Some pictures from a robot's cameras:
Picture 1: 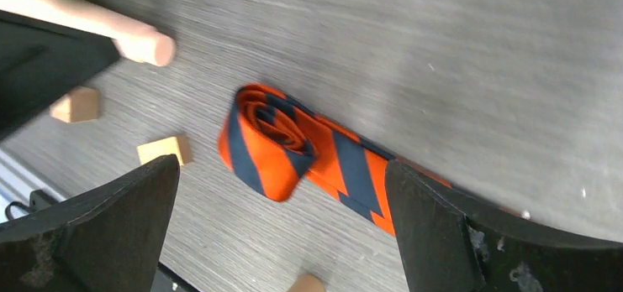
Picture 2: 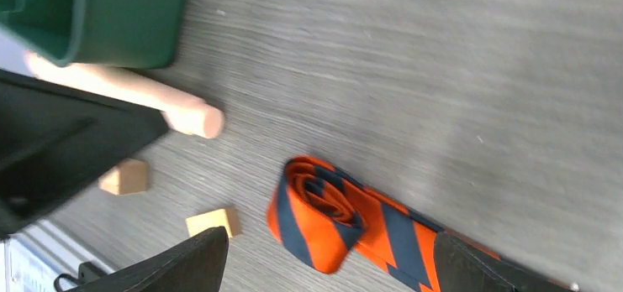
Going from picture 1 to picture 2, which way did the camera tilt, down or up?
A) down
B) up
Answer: B
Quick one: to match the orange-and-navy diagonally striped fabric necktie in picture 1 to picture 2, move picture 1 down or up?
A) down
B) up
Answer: A
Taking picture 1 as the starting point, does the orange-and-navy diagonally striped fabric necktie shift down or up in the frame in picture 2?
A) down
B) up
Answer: A
